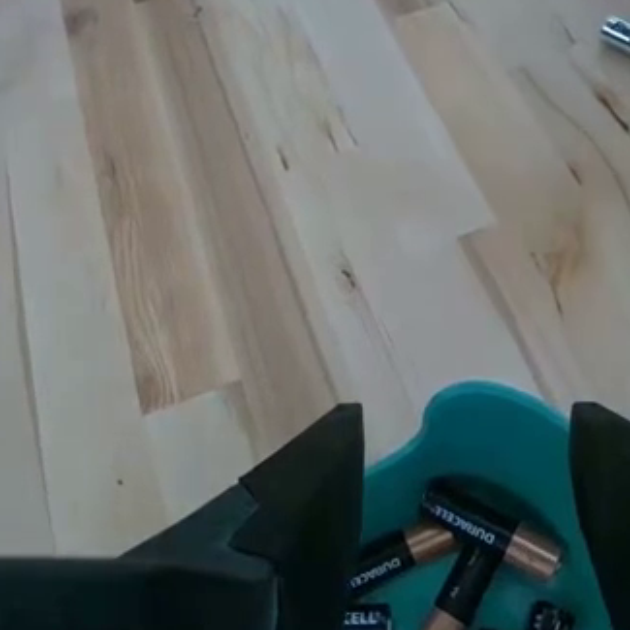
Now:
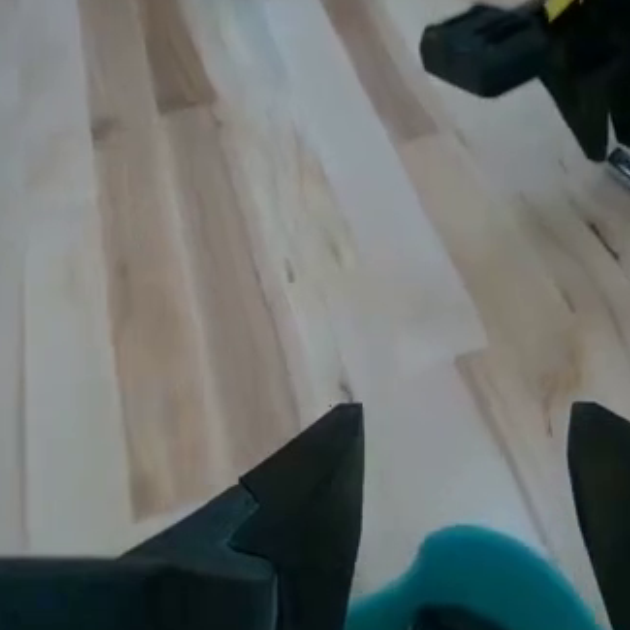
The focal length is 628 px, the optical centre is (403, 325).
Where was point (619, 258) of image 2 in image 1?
[629, 129]
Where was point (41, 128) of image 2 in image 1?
[11, 25]
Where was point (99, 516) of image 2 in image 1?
[108, 410]
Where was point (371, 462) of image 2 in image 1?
[376, 345]
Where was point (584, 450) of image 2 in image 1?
on the gripper
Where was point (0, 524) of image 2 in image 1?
[11, 422]
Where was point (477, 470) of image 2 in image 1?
[485, 347]
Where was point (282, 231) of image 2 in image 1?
[272, 119]
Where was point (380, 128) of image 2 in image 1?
[371, 5]
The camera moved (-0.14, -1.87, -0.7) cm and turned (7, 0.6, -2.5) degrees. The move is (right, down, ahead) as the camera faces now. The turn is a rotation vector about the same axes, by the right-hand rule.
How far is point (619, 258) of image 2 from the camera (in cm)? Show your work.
In image 1: (629, 129)
Lens distortion: small
Without the rotation = (629, 129) rotated by (-7, -0.6, 2.5) degrees = (622, 220)
Parallax in y = 220 - 258 = -38 px
Pixels from centre = 220 - 325 = -105 px
Depth = (focal length · move down - pixels from centre · move ahead) / parallax = (628 · (-1.87) - (-105) · (-0.7)) / (-38) = (-1174.36 - 73.5) / (-38) = -1247.86 / (-38) = 32.8 cm
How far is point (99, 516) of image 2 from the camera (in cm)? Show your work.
In image 1: (108, 410)
Lens distortion: small
Without the rotation = (108, 410) rotated by (-7, -0.6, 2.5) degrees = (88, 477)
Parallax in y = 477 - 516 = -39 px
Pixels from centre = 477 - 325 = 152 px
Depth = (focal length · move down - pixels from centre · move ahead) / parallax = (628 · (-1.87) - 152 · (-0.7)) / (-39) = (-1174.36 - (-106.4)) / (-39) = -1067.96 / (-39) = 27.4 cm
